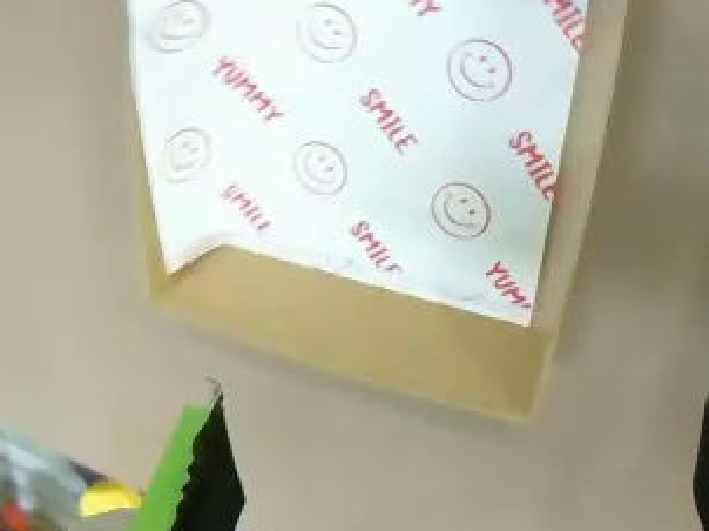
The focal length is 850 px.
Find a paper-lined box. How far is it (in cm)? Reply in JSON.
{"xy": [597, 74], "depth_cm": 22.1}
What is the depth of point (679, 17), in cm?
21.1
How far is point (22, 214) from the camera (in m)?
0.310
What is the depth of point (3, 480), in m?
0.633
